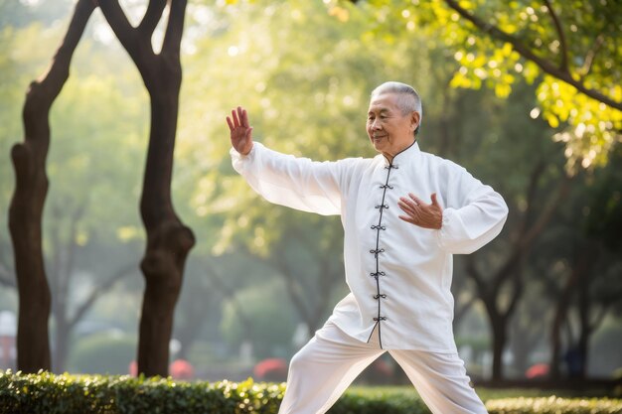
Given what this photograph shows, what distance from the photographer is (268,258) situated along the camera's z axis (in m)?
69.1

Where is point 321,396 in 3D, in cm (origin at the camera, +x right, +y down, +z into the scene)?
(6, 103, 1045)

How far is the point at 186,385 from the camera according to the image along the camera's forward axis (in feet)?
46.0

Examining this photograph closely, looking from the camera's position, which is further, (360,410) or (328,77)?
(328,77)

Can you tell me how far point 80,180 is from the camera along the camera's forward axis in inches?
2516

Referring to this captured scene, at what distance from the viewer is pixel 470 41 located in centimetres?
2353

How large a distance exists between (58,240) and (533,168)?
2766cm

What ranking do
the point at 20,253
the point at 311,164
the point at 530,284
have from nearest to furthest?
the point at 311,164 → the point at 20,253 → the point at 530,284

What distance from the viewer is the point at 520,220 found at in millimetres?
49212

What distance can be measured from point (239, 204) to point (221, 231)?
38.5 ft

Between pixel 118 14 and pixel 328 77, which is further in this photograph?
pixel 328 77

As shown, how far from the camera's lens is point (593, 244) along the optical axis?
48876 millimetres

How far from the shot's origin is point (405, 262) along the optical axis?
1015 cm

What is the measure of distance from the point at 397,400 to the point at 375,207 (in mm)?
8224

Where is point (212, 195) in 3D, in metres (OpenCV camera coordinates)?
(-2.81, -0.34, 54.66)

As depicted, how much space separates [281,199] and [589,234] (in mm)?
27165

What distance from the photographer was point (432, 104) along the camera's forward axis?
132 feet

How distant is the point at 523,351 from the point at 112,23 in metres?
61.9

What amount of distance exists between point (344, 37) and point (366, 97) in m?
3.86

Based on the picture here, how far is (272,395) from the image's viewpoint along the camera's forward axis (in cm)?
1448

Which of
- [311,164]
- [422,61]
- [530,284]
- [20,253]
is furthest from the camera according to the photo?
[530,284]

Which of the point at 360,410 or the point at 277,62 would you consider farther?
the point at 277,62

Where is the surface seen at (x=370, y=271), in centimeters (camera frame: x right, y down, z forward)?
(32, 35, 1029)
